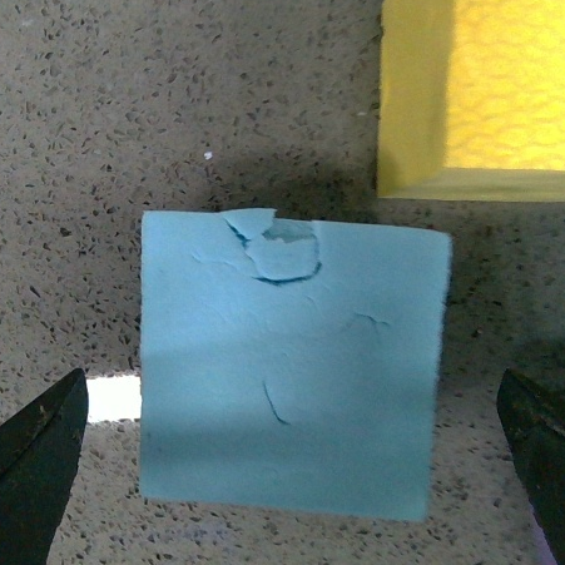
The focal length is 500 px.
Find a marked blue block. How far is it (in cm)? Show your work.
Pixel: (293, 332)
Endpoints: (141, 348), (436, 372)
Size in pixels = √((436 - 141)² + (372 - 348)²) = 296 px
Physical size ≈ 5.6 cm
Distance from the camera = focal length × physical size / size in pixels = 500 × 5.6 / 296 = 9.5 cm
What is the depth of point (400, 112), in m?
0.120
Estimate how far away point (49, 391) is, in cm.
8.9
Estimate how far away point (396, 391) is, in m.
0.094
